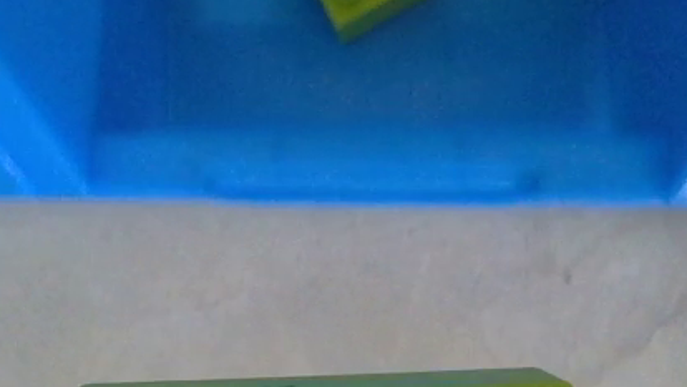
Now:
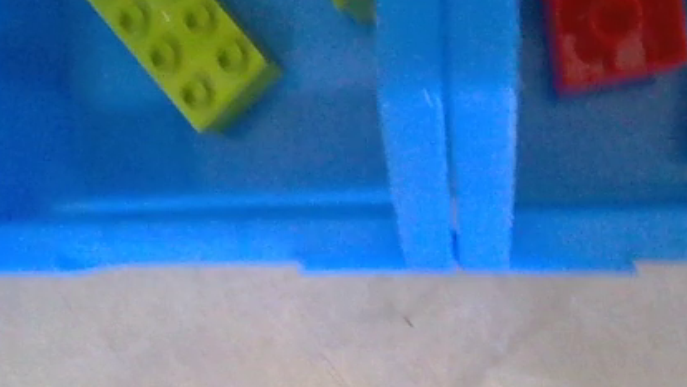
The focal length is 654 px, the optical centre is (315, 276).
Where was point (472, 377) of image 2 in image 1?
[636, 341]
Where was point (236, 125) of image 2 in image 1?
[379, 43]
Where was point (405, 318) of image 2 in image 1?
[564, 273]
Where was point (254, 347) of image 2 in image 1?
[381, 307]
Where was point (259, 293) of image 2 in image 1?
[391, 242]
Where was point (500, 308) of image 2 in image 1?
[672, 263]
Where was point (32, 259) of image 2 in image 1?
[172, 173]
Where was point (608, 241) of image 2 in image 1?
out of view
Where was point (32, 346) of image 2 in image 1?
[91, 305]
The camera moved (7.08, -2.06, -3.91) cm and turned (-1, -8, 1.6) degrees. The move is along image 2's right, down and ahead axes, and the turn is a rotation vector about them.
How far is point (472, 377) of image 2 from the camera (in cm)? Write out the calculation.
Match in image 1: (636, 341)
Lens distortion: small
Corrected for the turn = (636, 341) rotated by (1, 8, -1.6) degrees = (760, 323)
Disparity in x = 760 - 472 = 288 px
Pixels from centre = 760 - 315 = 445 px
Depth = (focal length * move right - pixels from centre * move ahead) / disparity = (654 * 7.08 - 445 * (-3.91)) / 288 = (4630.32 - (-1739.95)) / 288 = 6370.27 / 288 = 22.1 cm
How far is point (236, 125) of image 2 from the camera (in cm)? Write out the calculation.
Match in image 1: (379, 43)
Lens distortion: small
Corrected for the turn = (379, 43) rotated by (1, 8, -1.6) degrees = (467, 21)
Disparity in x = 467 - 236 = 231 px
Pixels from centre = 467 - 315 = 152 px
Depth = (focal length * move right - pixels from centre * move ahead) / disparity = (654 * 7.08 - 152 * (-3.91)) / 231 = (4630.32 - (-594.32)) / 231 = 5224.64 / 231 = 22.6 cm
